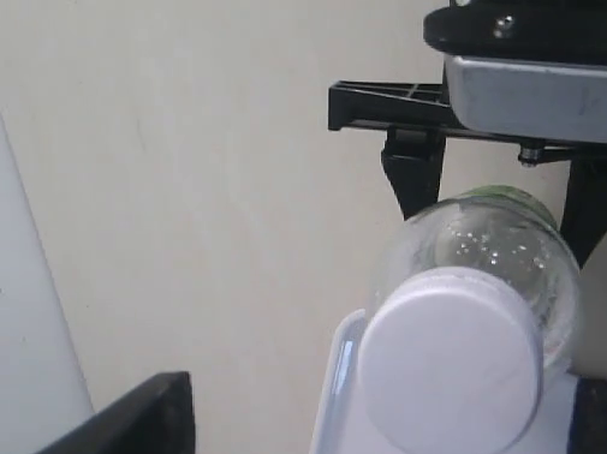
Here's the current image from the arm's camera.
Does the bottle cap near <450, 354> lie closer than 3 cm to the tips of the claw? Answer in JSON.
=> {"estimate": true}
